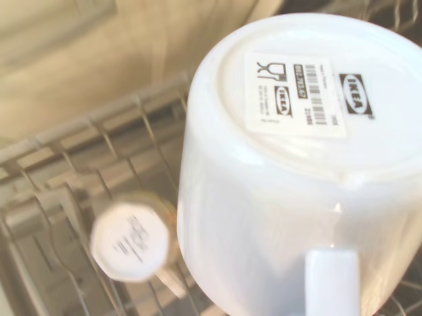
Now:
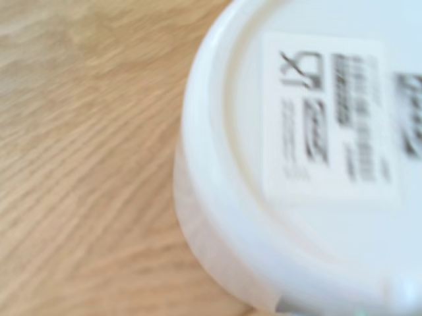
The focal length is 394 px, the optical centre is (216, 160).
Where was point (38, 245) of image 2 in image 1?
out of view
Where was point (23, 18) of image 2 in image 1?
out of view
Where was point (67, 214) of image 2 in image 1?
out of view
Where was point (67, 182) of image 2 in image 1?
out of view
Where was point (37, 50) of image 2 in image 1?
out of view
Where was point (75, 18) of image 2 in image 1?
out of view
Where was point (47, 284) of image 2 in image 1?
out of view
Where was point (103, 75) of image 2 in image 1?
out of view
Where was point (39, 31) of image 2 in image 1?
out of view
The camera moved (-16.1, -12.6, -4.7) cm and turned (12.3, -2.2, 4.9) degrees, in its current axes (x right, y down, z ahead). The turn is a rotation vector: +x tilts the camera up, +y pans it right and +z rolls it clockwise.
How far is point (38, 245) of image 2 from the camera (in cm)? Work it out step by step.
In image 1: out of view, so can't triangulate
Depth by eye ≈ 15.3 cm
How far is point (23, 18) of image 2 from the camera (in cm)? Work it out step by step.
In image 1: out of view, so can't triangulate
Depth by eye ≈ 17.5 cm
